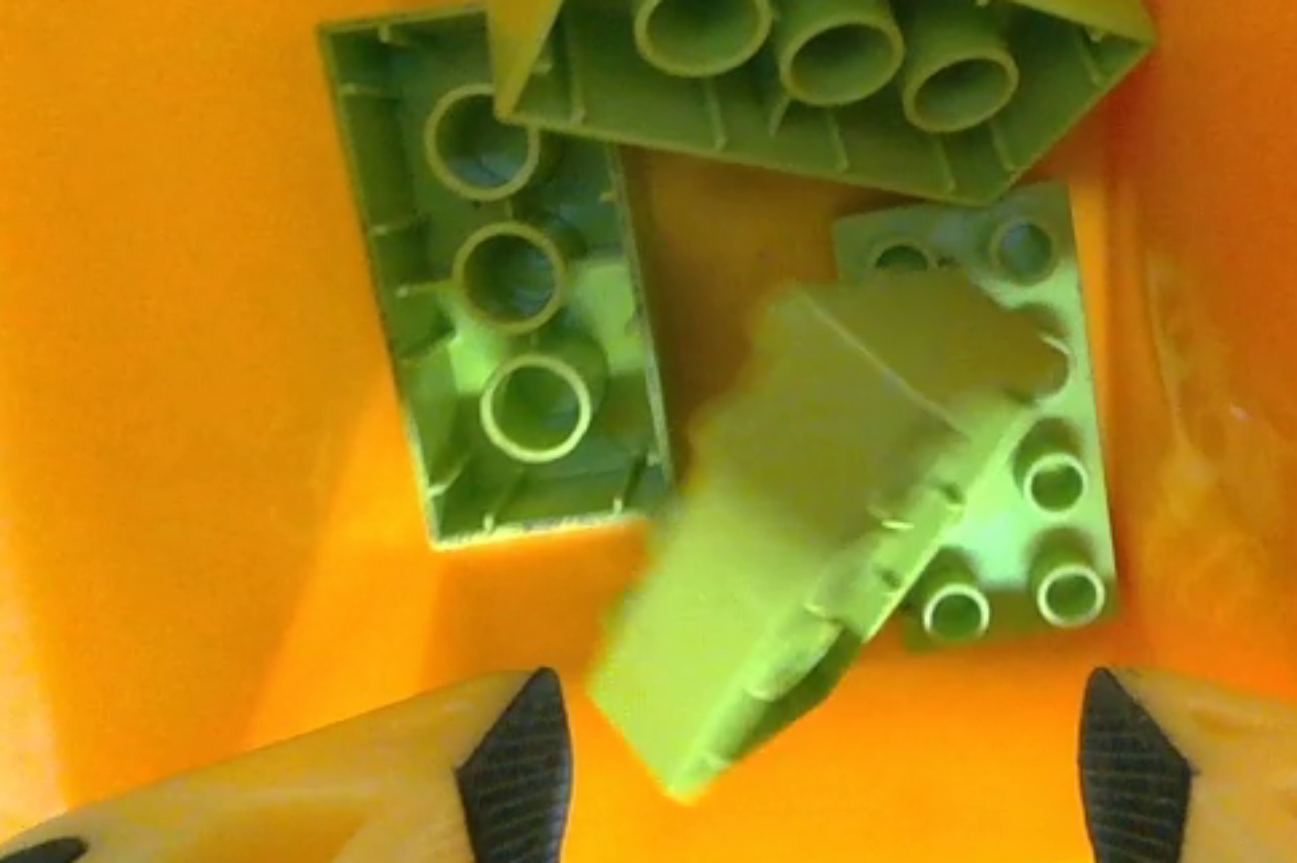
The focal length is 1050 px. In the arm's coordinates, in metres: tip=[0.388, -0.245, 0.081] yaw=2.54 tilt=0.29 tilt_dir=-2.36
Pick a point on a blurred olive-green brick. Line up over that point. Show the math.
Blurred olive-green brick: pixel (791, 558)
Where the gripper would land: (815, 640)
Error right in the picture ≈ -0.003 m
Error up in the picture ≈ 0.009 m
Picture right, in the arm's axes = (cos(yaw), sin(yaw)) = (cos(2.54), sin(2.54)) = (-0.824, 0.566)
Picture up, in the arm's axes = (-sin(yaw), cos(yaw)) = (-0.566, -0.824)
Move = error right · picture right + error up · picture up = -0.003 · (-0.824, 0.566) + 0.009 · (-0.566, -0.824) = (-0.003, -0.009) m
Goal = tip + move = (0.388, -0.245) + (-0.003, -0.009) = (0.385, -0.254) m
Distance to move = √((-0.003)² + (-0.009)²) = 0.009 m
Already lined up (within 0.02 m)? 0.009 < 0.02, so yes
